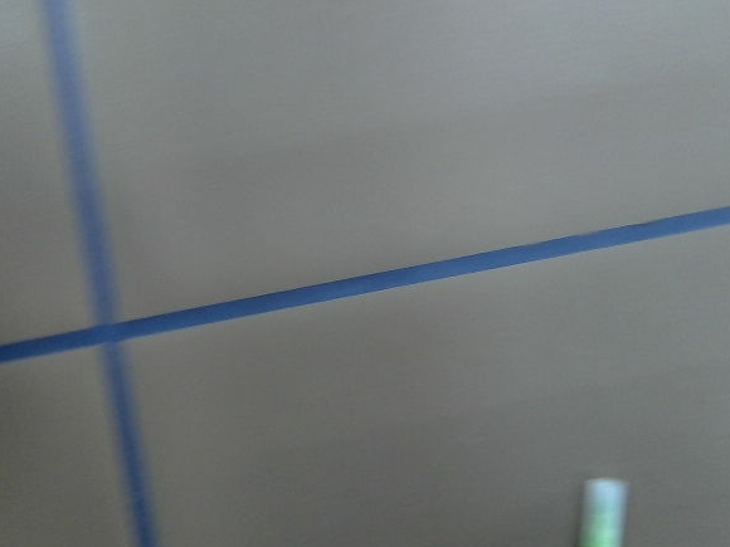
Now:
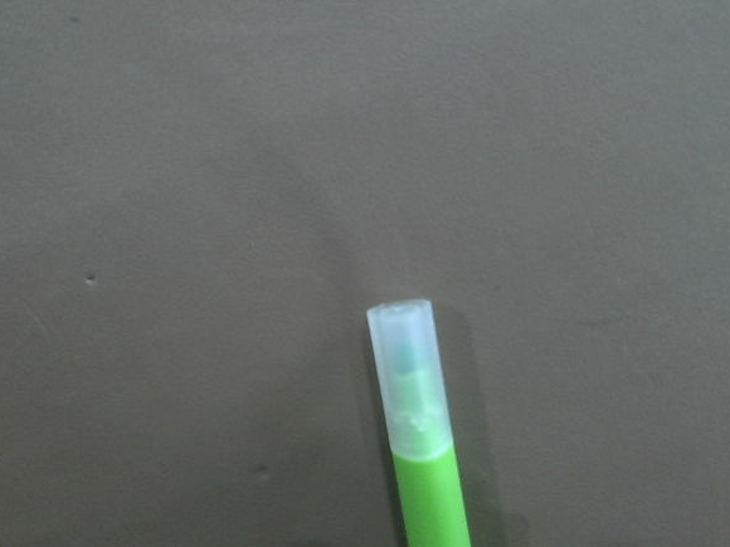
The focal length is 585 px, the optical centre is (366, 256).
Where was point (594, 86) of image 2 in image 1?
out of view
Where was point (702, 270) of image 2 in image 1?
out of view
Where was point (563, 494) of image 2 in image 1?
out of view
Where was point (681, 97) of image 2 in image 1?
out of view
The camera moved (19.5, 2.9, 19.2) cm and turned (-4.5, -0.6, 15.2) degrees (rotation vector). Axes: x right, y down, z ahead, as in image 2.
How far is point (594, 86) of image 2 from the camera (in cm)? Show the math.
Same point in image 1: out of view, so can't triangulate
Depth ≈ 14.4 cm
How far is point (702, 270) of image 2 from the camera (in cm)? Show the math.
Same point in image 1: out of view, so can't triangulate
Depth ≈ 14.9 cm
